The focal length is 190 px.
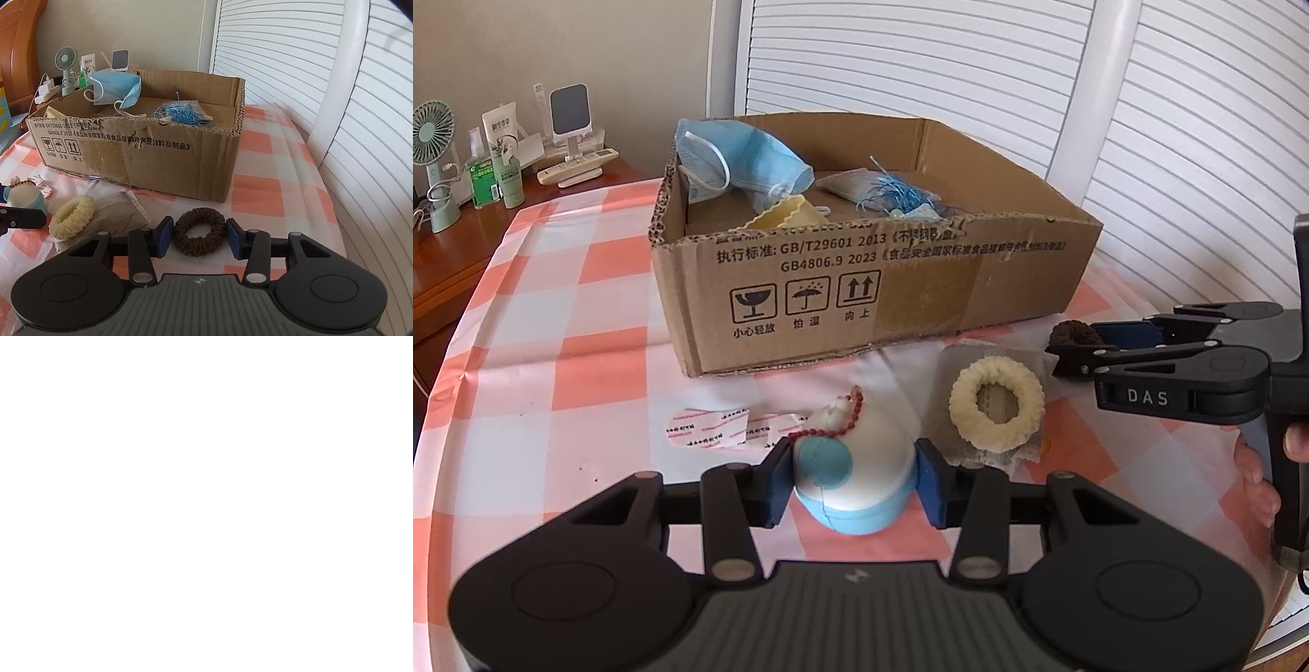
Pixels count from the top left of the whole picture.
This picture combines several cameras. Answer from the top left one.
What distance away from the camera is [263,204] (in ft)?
0.627

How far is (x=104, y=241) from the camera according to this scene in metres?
0.079

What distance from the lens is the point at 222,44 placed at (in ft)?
2.309

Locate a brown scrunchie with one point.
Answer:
(199,231)

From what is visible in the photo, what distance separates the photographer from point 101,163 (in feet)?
0.588

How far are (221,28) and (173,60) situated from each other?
11.85 inches

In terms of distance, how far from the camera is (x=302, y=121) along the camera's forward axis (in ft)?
1.213

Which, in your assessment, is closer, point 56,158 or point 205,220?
point 205,220

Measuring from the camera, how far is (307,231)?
16.6cm

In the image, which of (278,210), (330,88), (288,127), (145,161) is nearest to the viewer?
(145,161)

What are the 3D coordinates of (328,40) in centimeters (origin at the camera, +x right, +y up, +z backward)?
(24.7, 26.1, -23.4)

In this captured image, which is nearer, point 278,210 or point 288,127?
point 278,210

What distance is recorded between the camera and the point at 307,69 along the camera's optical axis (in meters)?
0.318

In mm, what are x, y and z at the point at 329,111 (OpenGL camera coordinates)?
(216, 109, -253)

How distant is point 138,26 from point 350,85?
0.914 m

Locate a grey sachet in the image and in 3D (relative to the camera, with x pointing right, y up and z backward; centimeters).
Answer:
[121,214], at (-6.4, -3.0, -14.5)

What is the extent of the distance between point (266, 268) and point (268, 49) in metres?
0.562

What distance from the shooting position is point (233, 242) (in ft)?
0.380

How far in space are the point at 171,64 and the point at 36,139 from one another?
866 millimetres
